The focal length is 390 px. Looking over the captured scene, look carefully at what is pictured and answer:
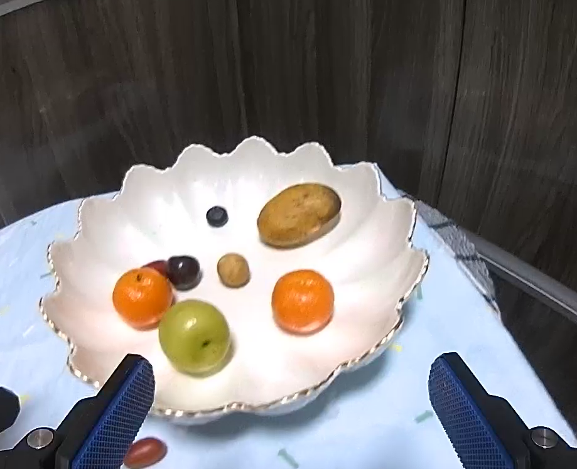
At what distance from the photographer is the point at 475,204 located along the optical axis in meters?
0.409

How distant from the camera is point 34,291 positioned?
322 mm

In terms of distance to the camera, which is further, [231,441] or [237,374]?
[237,374]

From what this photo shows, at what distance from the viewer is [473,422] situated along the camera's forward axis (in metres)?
0.077

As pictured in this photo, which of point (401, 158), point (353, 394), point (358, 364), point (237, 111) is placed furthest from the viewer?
point (237, 111)

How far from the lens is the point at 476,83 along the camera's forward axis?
33.8 cm

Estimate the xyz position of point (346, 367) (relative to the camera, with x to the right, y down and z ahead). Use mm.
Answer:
(31, 71, 196)

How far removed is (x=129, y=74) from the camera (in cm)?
49.3

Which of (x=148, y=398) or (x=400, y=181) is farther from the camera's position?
(x=400, y=181)

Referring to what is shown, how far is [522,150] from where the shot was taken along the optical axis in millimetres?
333

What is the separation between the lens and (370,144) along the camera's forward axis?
49.2 cm

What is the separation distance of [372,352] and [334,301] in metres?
0.103

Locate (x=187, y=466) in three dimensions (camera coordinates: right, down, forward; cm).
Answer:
(-6.4, 14.4, 20.4)

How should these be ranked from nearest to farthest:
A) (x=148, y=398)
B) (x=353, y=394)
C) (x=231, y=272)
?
(x=148, y=398)
(x=353, y=394)
(x=231, y=272)

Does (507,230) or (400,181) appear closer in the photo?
(507,230)

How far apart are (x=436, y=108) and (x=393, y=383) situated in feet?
0.976

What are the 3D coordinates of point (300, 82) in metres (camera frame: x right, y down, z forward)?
(0.017, -0.221, 0.533)

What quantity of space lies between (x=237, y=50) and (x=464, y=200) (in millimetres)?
437

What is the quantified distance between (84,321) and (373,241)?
235 millimetres

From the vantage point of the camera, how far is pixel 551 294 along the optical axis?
370 millimetres

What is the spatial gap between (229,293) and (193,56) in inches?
16.58

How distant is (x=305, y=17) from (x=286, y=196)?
0.940 ft

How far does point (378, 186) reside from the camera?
0.322 m
